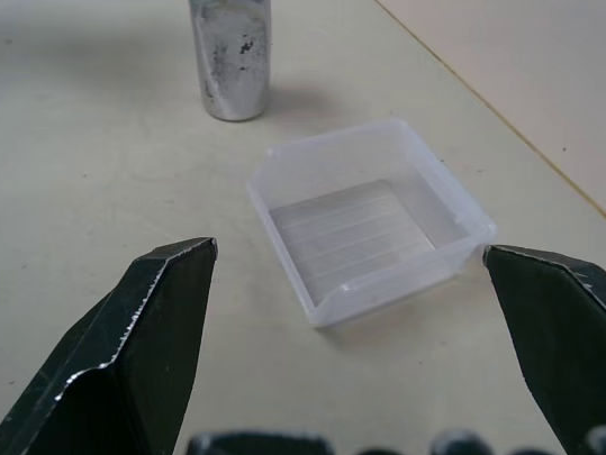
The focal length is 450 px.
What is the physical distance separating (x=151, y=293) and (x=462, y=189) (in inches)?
9.10

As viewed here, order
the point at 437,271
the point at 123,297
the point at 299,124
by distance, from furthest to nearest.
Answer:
1. the point at 299,124
2. the point at 437,271
3. the point at 123,297

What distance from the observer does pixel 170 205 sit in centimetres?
25.5

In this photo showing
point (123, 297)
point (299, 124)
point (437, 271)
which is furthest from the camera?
point (299, 124)

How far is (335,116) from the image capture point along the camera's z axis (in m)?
0.319

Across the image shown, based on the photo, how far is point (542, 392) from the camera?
80mm

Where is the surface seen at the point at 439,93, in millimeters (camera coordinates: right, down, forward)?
(108, -106, 347)

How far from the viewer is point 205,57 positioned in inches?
10.90

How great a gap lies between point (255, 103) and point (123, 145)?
9.1 cm

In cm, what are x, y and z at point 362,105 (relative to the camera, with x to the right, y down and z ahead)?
(4.5, -9.2, 33.2)

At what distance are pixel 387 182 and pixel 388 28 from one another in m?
0.212

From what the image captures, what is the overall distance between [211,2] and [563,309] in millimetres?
244

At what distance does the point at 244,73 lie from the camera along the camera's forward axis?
0.284m

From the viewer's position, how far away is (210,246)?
0.322 feet

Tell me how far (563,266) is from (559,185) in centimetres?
24.4

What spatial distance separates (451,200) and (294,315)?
12.2 centimetres

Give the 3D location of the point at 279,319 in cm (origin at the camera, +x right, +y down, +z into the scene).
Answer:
(-1.1, 4.4, 21.2)

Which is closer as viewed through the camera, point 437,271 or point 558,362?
point 558,362

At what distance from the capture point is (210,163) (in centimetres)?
27.9

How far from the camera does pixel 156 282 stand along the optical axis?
7.1 centimetres

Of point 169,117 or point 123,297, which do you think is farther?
point 169,117

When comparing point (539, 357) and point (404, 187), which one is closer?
point (539, 357)

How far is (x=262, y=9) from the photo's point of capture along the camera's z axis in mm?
260
